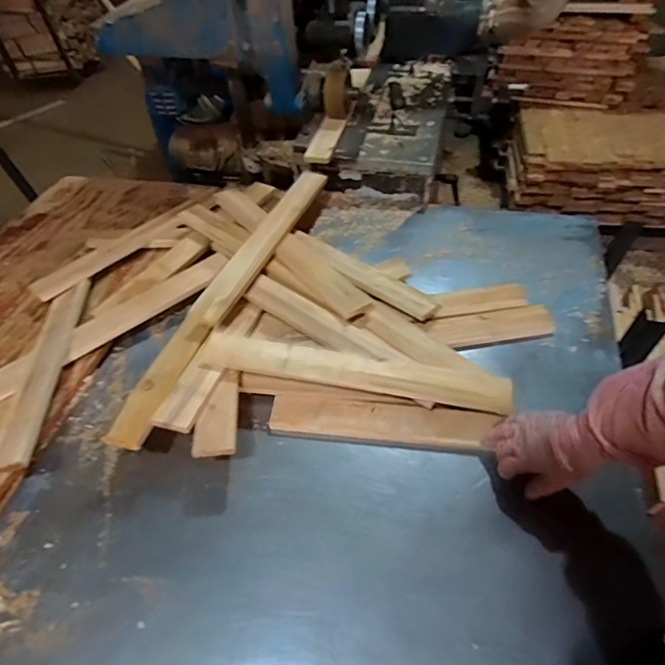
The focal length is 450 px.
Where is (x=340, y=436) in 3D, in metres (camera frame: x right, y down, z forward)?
(0.013, 0.164, 0.708)

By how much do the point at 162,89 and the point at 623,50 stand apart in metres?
1.500

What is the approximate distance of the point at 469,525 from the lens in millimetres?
628

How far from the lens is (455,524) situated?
2.072 feet

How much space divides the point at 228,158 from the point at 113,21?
508 millimetres

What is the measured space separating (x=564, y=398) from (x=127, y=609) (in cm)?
70.7

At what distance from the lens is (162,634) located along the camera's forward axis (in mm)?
563

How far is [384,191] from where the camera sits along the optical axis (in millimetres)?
1087

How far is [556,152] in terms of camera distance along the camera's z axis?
59.91 inches

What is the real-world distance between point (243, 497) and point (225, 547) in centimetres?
7.2

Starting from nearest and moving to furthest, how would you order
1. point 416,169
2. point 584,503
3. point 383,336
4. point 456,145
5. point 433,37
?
point 584,503 < point 383,336 < point 416,169 < point 433,37 < point 456,145

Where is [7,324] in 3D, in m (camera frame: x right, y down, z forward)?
(-0.636, -0.017, 0.877)

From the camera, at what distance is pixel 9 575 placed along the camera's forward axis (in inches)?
23.92

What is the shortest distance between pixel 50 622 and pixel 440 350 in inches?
26.16

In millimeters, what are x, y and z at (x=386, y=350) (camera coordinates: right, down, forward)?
(90, 30, 757)

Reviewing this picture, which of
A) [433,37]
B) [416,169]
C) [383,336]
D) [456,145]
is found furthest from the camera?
[456,145]

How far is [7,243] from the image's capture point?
3.481 ft

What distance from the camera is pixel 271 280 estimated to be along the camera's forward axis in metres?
0.854

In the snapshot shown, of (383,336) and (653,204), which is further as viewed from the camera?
(653,204)

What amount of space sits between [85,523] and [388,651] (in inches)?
17.71

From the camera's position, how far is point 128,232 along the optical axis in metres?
1.022

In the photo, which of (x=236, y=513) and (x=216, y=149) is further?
(x=216, y=149)

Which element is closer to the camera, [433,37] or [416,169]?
[416,169]
